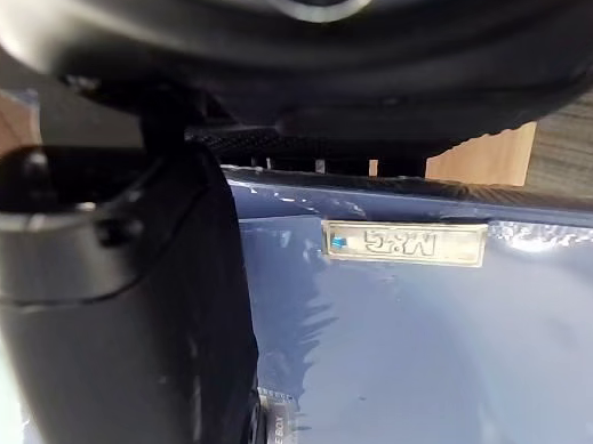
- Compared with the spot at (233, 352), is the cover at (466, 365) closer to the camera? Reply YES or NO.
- NO
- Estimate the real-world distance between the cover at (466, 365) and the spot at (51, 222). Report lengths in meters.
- 0.11 meters
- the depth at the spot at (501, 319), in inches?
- It's roughly 4 inches from the lens.
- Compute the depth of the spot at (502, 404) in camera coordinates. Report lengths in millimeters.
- 105 millimeters.
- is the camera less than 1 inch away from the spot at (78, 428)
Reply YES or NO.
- NO
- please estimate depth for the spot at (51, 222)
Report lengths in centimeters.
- Looks like 5 centimeters.
